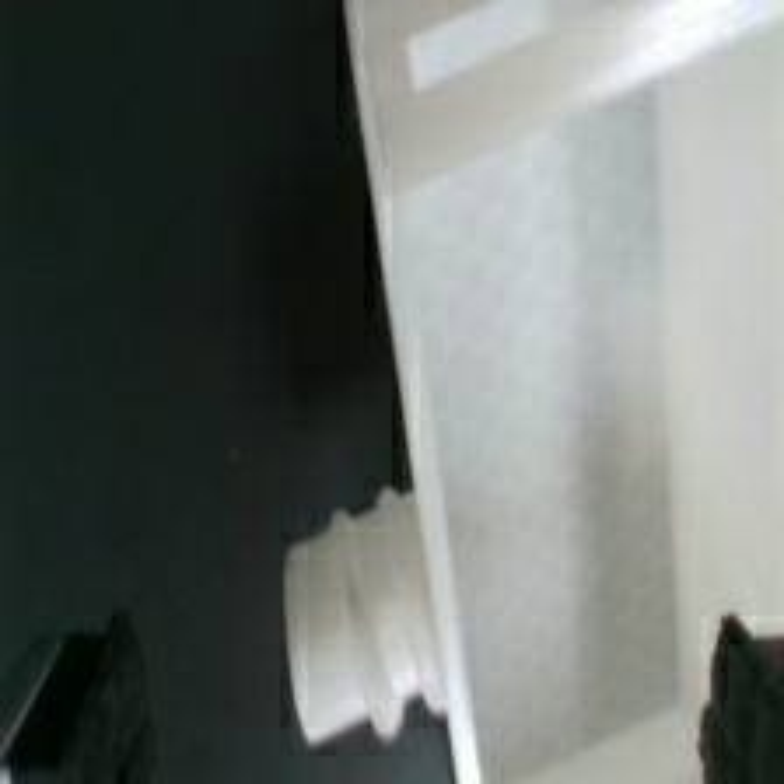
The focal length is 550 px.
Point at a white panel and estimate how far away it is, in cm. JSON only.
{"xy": [561, 351], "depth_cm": 13.3}
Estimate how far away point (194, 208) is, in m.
0.118
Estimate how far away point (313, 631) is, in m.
0.097
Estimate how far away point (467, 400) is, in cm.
13.3
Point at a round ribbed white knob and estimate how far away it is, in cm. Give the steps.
Location: (351, 614)
Opposite edges: (287, 626), (429, 607)
Size in the image = √((429 - 287)² + (626 - 607)²) = 143 px
Actual size ≈ 2.5 cm
Distance = focal length × actual size / size in the image = 550 × 2.5 / 143 = 9.6 cm
